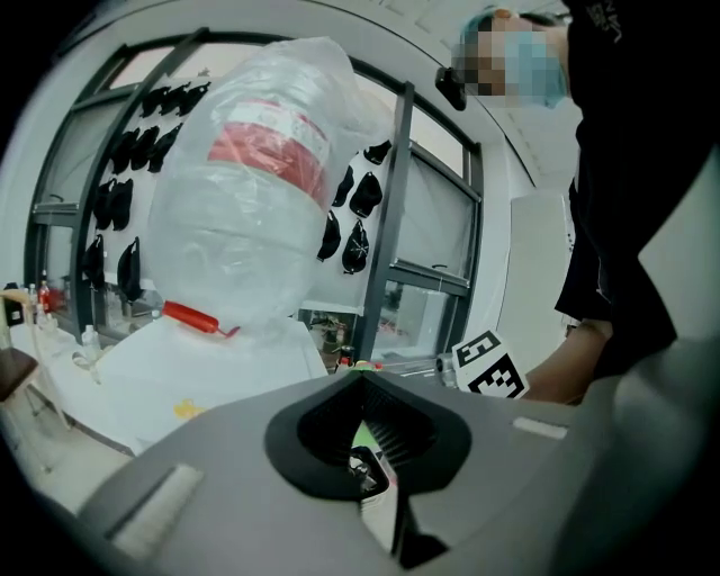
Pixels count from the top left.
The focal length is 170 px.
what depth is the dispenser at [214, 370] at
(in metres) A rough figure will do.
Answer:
0.14 m.
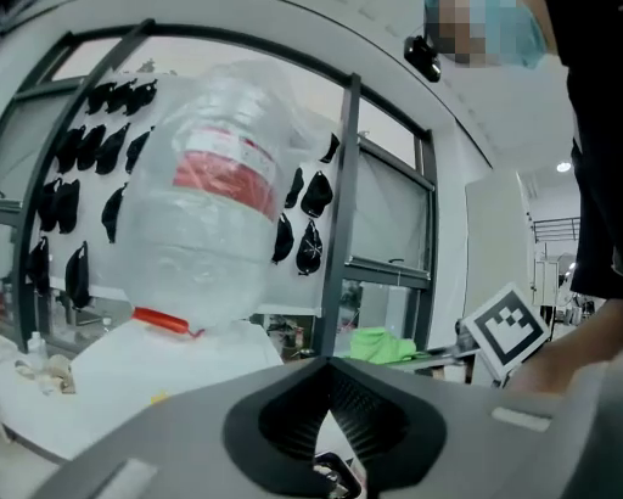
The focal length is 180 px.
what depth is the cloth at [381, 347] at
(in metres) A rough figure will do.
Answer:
0.21 m.
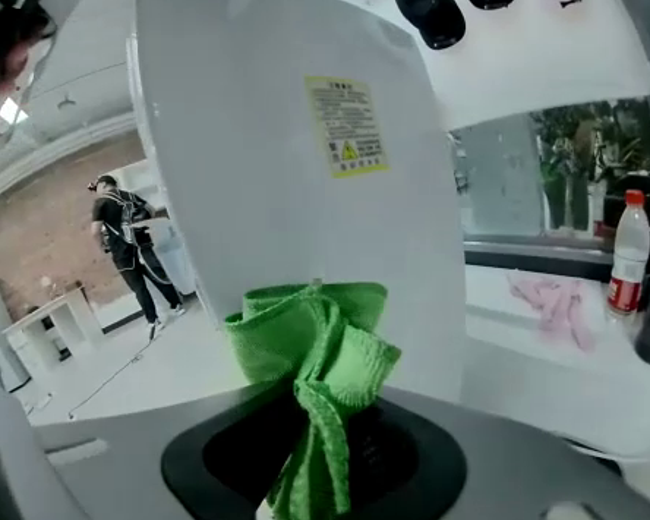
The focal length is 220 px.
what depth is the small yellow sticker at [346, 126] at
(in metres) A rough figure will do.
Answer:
0.13 m.
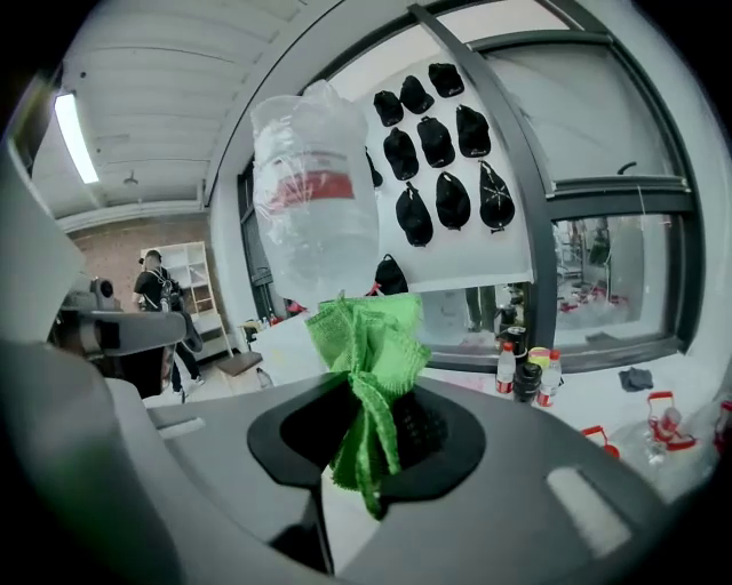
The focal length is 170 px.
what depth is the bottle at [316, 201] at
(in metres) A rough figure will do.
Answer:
0.26 m.
